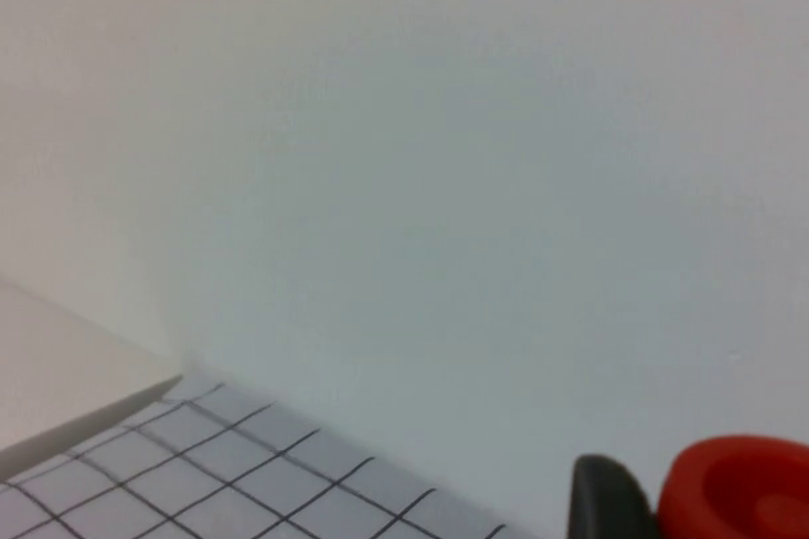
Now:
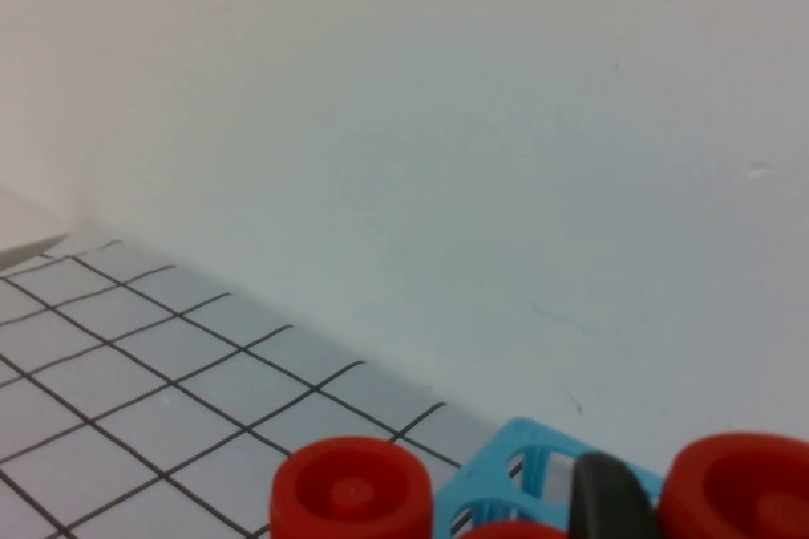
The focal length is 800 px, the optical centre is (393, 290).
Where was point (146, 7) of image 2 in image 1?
[245, 208]
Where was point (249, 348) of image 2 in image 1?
[341, 482]
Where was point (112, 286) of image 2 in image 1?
[223, 429]
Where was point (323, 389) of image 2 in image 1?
[405, 517]
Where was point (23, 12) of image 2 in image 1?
[138, 203]
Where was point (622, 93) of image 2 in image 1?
[623, 297]
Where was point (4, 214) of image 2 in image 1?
[122, 360]
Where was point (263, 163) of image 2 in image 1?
[344, 329]
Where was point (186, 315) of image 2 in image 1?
[287, 453]
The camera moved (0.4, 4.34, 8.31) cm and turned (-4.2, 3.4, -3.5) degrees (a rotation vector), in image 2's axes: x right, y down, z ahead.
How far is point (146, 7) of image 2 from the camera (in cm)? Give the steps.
Match in image 1: (245, 208)
Lens distortion: small
Without the rotation = (245, 208) rotated by (4.2, -3.4, 3.5) degrees = (201, 136)
Parallax in y = 136 − 7 = 129 px
Pixels from centre = 136 − 290 = -154 px
Depth = (focal length × move down − pixels from centre × move ahead) / parallax = (800 × 4.34 − (-154) × 8.31) / 129 = (3472 − (-1279.74)) / 129 = 4751.74 / 129 = 36.8 cm
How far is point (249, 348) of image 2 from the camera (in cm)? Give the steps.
Match in image 1: (341, 482)
Lens distortion: small
Without the rotation = (341, 482) rotated by (4.2, -3.4, 3.5) degrees = (284, 417)
Parallax in y = 417 − 348 = 69 px
Pixels from centre = 417 − 290 = 127 px
Depth = (focal length × move down − pixels from centre × move ahead) / parallax = (800 × 4.34 − 127 × 8.31) / 69 = (3472 − 1055.37) / 69 = 2416.63 / 69 = 35.0 cm
